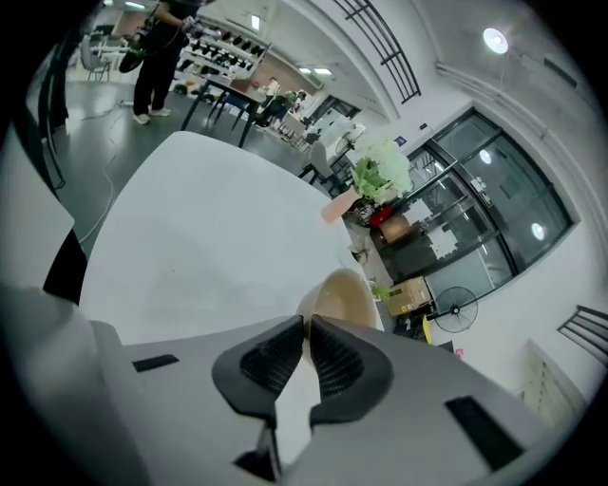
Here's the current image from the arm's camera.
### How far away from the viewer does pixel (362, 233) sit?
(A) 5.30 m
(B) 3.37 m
B

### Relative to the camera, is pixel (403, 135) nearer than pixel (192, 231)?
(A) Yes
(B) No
B

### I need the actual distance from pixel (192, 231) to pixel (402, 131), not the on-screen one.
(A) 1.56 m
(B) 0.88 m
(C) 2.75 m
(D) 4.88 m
D

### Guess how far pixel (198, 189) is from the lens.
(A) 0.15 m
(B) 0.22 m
B

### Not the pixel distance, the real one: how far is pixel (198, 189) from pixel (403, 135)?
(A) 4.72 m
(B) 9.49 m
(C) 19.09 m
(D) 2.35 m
A

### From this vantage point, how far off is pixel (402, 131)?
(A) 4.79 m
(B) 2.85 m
B

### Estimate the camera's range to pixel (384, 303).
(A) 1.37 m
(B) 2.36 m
B

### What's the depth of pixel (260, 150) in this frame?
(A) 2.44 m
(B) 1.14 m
A

